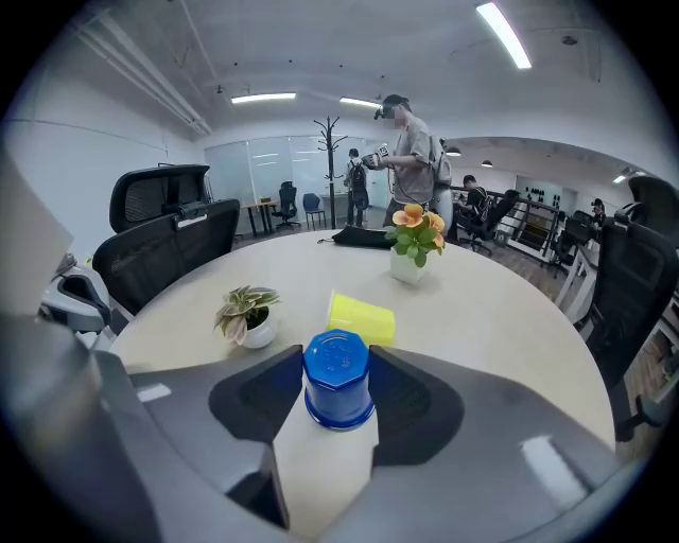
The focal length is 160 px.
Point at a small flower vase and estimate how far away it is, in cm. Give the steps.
Position in the image: (404, 268)
Endpoints: (390, 260), (419, 277)
Span in the image = √((419 - 390)² + (277 - 260)²) = 34 px
Physical span ≈ 6.4 cm
Distance = focal length × physical span / span in the image = 160 × 6.4 / 34 = 30.1 cm
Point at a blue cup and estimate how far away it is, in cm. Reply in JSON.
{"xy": [337, 400], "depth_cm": 10.2}
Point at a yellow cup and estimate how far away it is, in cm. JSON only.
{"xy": [373, 322], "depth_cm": 16.6}
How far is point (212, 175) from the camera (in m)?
2.967
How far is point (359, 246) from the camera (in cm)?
49.9
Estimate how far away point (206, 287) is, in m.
0.332
